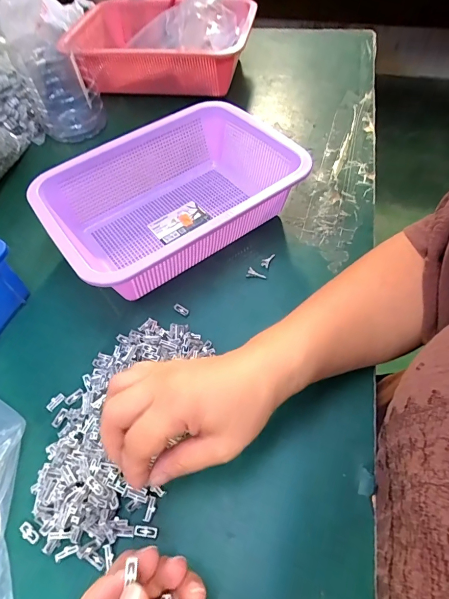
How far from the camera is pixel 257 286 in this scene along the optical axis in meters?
0.386

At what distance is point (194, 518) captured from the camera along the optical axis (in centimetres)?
26.6

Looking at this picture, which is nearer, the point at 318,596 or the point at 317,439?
the point at 318,596

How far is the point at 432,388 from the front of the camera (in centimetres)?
20.8

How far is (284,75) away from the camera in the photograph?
620 millimetres

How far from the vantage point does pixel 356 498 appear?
0.265 metres

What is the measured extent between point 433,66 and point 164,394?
97.23 inches

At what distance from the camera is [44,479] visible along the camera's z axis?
27.5cm

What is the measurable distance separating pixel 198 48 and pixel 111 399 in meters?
0.523

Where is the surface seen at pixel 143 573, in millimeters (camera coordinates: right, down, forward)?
(-46, 155, 207)

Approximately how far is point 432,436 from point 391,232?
1466mm

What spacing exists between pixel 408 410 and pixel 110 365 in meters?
0.232

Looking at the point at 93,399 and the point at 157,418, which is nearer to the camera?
the point at 157,418

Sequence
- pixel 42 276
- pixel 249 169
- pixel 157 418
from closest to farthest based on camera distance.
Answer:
pixel 157 418
pixel 42 276
pixel 249 169

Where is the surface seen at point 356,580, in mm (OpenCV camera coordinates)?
(86, 184, 239)

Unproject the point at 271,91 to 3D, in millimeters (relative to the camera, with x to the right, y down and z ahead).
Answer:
(78, -344, 603)

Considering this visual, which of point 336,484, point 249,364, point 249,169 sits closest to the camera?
point 249,364

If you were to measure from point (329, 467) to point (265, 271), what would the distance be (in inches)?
7.76

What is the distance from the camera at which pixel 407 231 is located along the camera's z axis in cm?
31.7

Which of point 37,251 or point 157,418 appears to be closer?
point 157,418

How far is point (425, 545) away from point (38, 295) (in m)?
0.398

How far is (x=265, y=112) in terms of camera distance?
569 mm

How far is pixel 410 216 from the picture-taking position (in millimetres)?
1494
